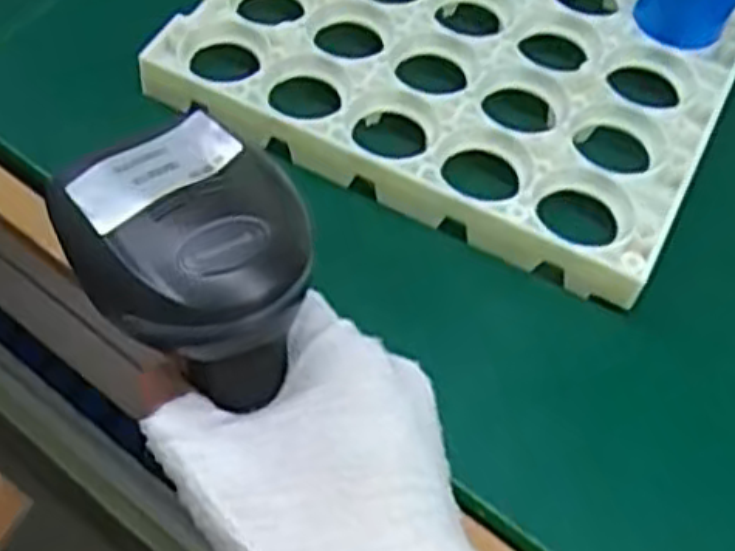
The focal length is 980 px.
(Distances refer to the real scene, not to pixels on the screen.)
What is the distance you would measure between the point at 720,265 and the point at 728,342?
1.32 inches

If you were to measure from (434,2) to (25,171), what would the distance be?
0.225m

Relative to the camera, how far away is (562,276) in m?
0.431

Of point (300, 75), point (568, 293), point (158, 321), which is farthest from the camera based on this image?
point (300, 75)

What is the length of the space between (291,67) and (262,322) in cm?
23.1

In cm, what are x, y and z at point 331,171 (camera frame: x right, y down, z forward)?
(-1.7, -4.8, 45.3)

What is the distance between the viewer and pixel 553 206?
1.424ft

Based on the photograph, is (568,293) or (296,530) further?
(568,293)

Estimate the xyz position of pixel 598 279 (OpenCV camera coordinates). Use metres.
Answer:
(0.093, 0.001, 0.419)

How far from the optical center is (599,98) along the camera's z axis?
45.8 centimetres

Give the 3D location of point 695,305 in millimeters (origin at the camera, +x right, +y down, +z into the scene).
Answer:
(131, 12, 422)

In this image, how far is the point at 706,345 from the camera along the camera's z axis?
1.369 feet

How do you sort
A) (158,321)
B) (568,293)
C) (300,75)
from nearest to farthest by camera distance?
(158,321) → (568,293) → (300,75)

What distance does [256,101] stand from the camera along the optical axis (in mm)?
466

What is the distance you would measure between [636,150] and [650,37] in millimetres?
56

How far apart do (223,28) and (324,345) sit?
0.831ft

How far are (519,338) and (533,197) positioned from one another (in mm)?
61

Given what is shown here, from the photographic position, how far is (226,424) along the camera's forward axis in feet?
0.945

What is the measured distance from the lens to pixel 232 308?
0.267 metres

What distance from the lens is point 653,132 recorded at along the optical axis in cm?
45.8

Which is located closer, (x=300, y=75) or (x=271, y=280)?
(x=271, y=280)

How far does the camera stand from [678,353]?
416mm

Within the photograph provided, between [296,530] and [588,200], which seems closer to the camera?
[296,530]
